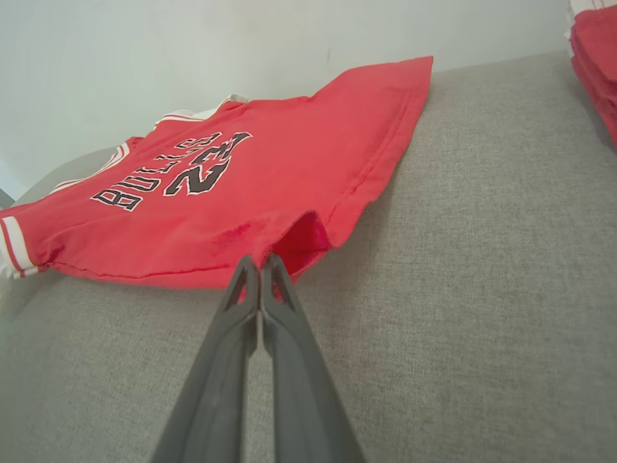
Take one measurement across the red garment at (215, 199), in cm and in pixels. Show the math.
True size ≈ 33.8 cm
Edge pixels: (9, 251), (404, 152)
Size in pixels = √((404 − 9)² + (251 − 152)²) = 407 px
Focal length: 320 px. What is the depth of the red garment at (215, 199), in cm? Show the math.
Distance from the camera = focal length × true size / size in pixels = 320 × 33.8 / 407 = 26.6 cm
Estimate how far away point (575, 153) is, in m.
0.175
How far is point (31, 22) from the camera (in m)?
0.587
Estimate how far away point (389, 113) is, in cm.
25.8
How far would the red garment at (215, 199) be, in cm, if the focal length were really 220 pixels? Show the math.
Distance from the camera = focal length × true size / size in pixels = 220 × 33.8 / 407 = 18.3 cm
